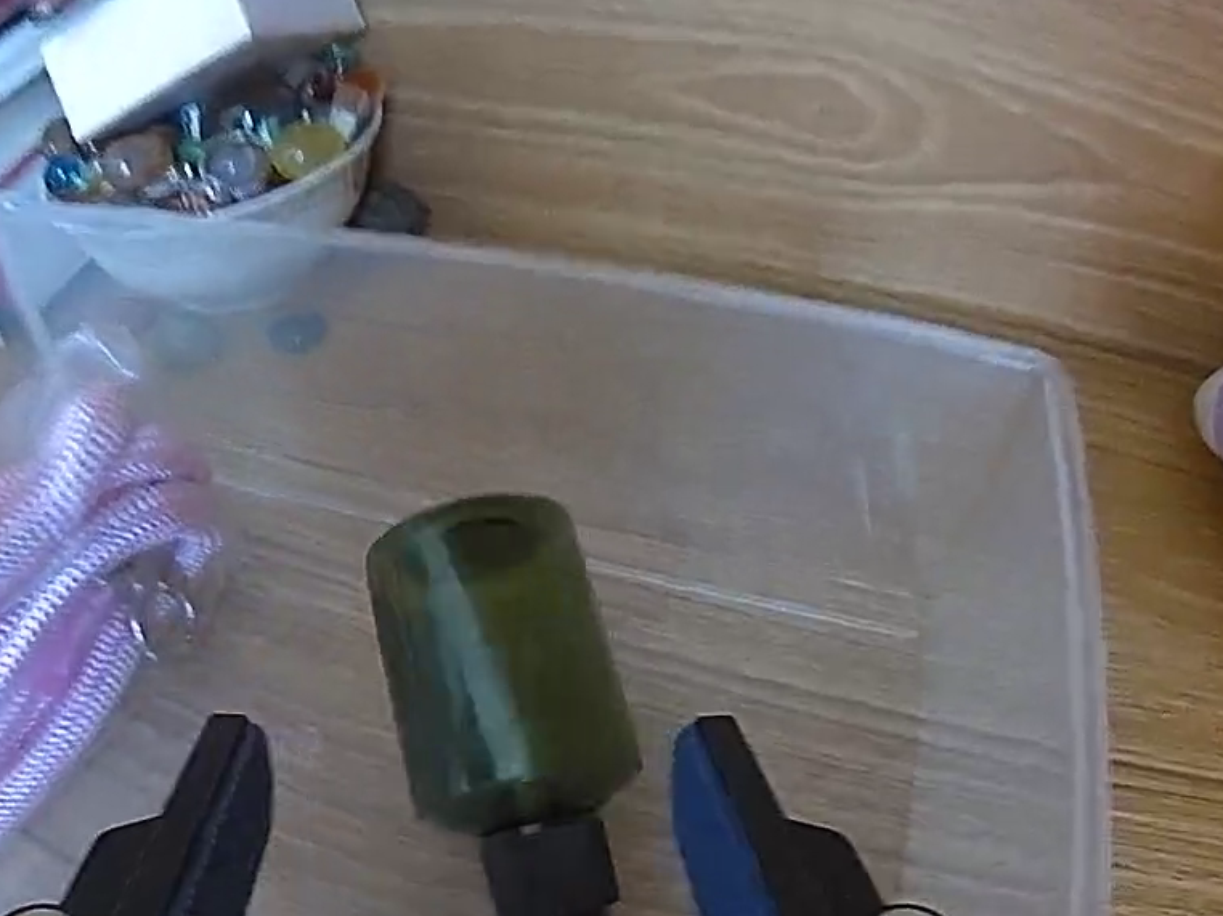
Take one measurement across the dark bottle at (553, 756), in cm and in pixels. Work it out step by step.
True span ≈ 4.0 cm
Endpoints: (411, 791), (634, 737)
Span in the image = sqrt((634 - 411)^2 + (791 - 737)^2) = 229 px
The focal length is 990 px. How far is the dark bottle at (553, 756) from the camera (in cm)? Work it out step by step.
Depth = focal length * true span / span in the image = 990 * 4.0 / 229 = 17.3 cm
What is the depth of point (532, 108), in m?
0.30
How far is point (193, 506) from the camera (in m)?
0.21
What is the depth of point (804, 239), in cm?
30.1
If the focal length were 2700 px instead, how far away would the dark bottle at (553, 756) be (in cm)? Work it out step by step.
Depth = focal length * true span / span in the image = 2700 * 4.0 / 229 = 47.2 cm
